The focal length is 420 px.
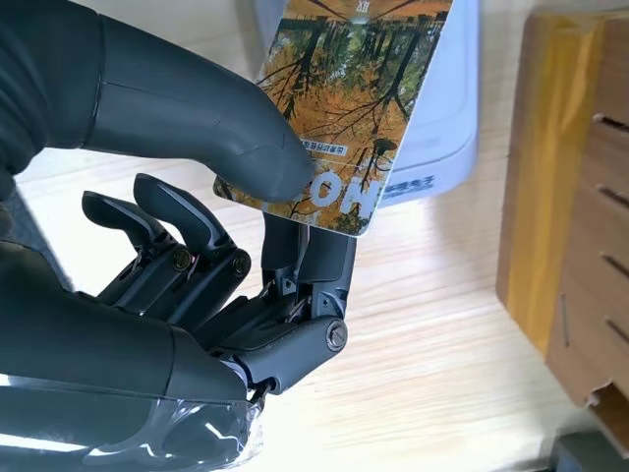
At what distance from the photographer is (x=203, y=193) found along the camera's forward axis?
233 millimetres

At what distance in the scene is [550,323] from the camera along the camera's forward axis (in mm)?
223

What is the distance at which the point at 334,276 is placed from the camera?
13.2 cm

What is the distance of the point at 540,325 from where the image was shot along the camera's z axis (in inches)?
9.27

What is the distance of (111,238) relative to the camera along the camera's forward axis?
241mm
